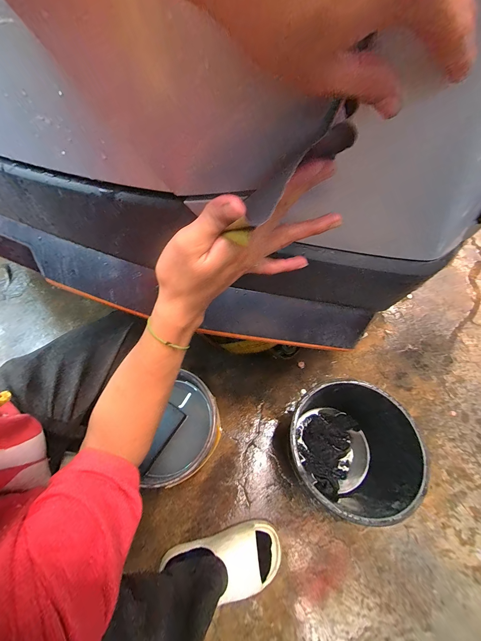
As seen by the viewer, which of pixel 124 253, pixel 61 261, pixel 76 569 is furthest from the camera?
pixel 61 261

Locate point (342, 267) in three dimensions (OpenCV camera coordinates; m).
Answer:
(0.128, -0.066, 0.315)

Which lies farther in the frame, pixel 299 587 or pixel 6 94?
pixel 299 587

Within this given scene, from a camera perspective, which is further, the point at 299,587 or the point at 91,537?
the point at 299,587

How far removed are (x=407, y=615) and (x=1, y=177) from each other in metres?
1.03

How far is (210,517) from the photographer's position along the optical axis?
626 mm

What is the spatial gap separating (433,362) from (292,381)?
1.535ft

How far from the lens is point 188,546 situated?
568 mm

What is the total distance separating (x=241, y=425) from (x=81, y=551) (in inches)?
21.04

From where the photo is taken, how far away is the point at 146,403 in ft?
0.90

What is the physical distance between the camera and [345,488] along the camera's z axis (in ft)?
2.08

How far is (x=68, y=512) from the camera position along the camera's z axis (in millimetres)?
232

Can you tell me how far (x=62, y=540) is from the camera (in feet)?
0.71

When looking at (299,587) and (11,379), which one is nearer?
(11,379)

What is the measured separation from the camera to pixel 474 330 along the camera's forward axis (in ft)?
2.86

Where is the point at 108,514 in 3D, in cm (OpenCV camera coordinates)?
(-13.1, 19.3, 25.0)

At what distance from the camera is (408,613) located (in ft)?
1.72

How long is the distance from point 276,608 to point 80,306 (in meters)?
1.00

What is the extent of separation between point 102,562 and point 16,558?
0.07m

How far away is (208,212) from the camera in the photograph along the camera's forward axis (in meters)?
0.18

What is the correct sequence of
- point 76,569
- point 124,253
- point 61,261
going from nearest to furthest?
point 76,569
point 124,253
point 61,261

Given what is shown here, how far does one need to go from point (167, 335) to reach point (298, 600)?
71.9cm

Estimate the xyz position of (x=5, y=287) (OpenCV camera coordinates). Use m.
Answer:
(-0.871, -0.122, 0.933)
